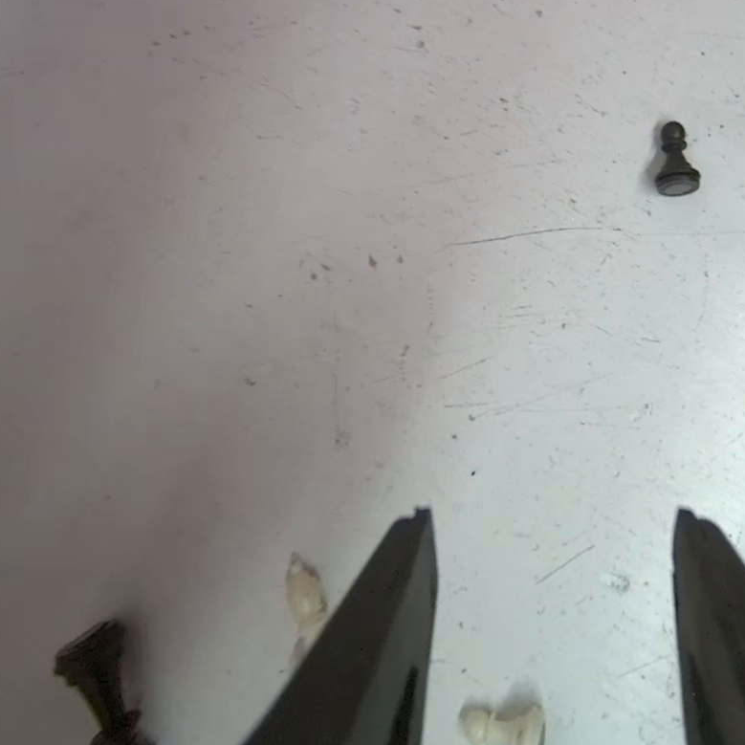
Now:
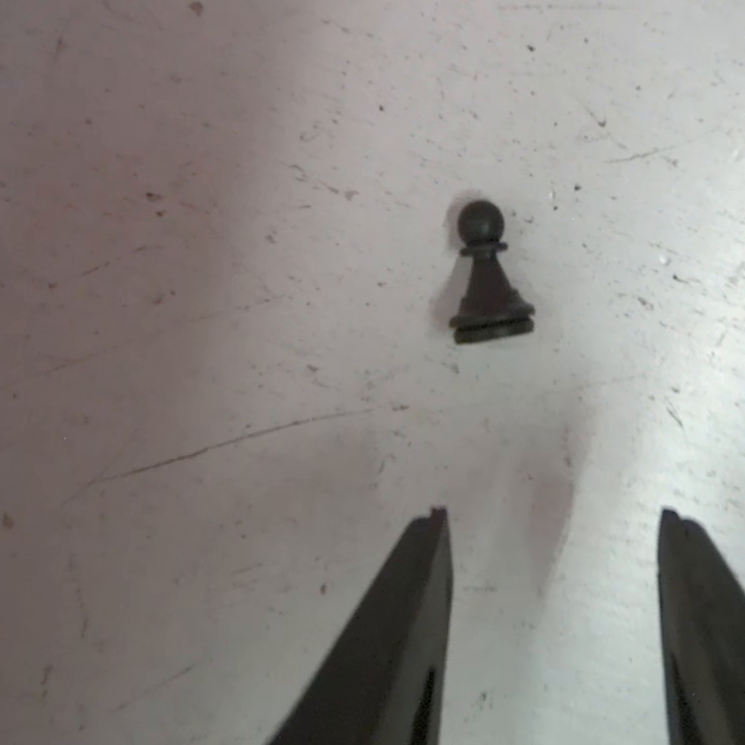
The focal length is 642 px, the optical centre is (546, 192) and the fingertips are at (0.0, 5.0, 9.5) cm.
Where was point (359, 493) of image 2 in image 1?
[590, 273]
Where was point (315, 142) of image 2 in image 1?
[588, 85]
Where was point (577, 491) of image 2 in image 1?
[709, 292]
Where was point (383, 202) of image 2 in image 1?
[619, 119]
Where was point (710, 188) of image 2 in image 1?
out of view
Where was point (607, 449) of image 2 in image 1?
[728, 270]
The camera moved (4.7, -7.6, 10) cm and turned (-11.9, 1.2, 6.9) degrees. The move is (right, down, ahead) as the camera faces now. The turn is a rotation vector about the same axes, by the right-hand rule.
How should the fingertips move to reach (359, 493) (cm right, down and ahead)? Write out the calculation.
Same point in image 1: (590, 273)
Lens distortion: small
Corrected for the turn = (590, 273) rotated by (11.9, -1.2, -6.9) degrees = (578, 134)
Disparity in y = 134 - 493 = -359 px
Pixels from centre = 134 - 192 = -58 px
Depth = (focal length * move down - pixels from centre * move ahead) / disparity = (642 * (-7.6) - (-58) * 10) / (-359) = (-4879.2 - (-580)) / (-359) = -4299.2 / (-359) = 12.0 cm
Right of the camera ≈ -3.5 cm
Down from the camera ≈ 5.3 cm
From the fingertips = (right, down, depth) - fingertips = (-3.5, 5.3, 12.0) - (0.0, 5.0, 9.5) = (-3.5, 0.3, 2.5) cm
Would closing now pinch that exact spot? no
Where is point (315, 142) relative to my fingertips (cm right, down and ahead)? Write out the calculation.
Same point in image 1: (588, 85)
Lens distortion: small
Corrected for the turn = (588, 85) rotated by (11.9, -1.2, -6.9) degrees = (554, -62)
Disparity in x = 554 - 315 = 239 px
Pixels from centre = 554 - 546 = 8 px
Depth = (focal length * move right - pixels from centre * move ahead) / disparity = (642 * 4.7 - 8 * 10) / 239 = (3017.4 - 80) / 239 = 2937.4 / 239 = 12.3 cm
Right of the camera = (x - centre x) * depth / focal length = (315 - 546) * 12.3 / 642 = -4.4 cm
Down from the camera = (y - centre y) * depth / focal length = (142 - 192) * 12.3 / 642 = -1.0 cm
From the fingertips = (right, down, depth) - fingertips = (-4.4, -1.0, 12.3) - (0.0, 5.0, 9.5) = (-4.4, -6.0, 2.8) cm
Would closing now pinch that exact spot? no
